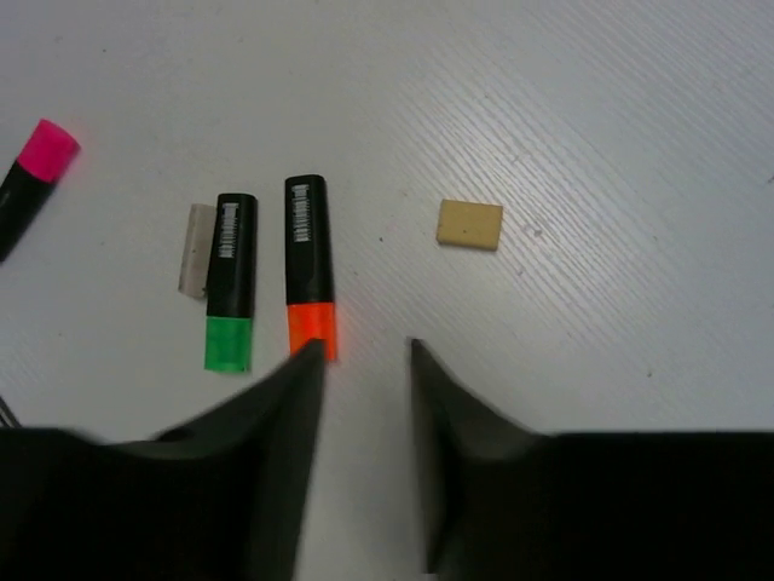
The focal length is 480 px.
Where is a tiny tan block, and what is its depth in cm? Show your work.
Position in the image: (468, 224)
Edges: (439, 220), (499, 228)
Span in the image = √((499 - 439)² + (228 - 220)²) = 61 px
Physical span ≈ 3.1 cm
Distance = focal length · physical span / span in the image = 480 · 3.1 / 61 = 24.4 cm
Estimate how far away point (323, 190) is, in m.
0.271
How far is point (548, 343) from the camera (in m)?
0.250
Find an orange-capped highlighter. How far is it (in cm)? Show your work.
Position in the image: (307, 226)
Edges: (286, 270), (331, 267)
Span in the image = √((331 - 286)² + (270 - 267)²) = 45 px
Physical span ≈ 2.6 cm
Distance = focal length · physical span / span in the image = 480 · 2.6 / 45 = 27.7 cm
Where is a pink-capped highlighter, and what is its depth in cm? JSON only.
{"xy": [41, 164], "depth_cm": 30.5}
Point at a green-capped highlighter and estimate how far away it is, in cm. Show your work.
Position in the image: (232, 257)
Edges: (227, 372), (235, 194)
Span in the image = √((235 - 227)² + (372 - 194)²) = 178 px
Physical span ≈ 10.4 cm
Distance = focal length · physical span / span in the image = 480 · 10.4 / 178 = 28.0 cm
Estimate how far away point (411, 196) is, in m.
0.266
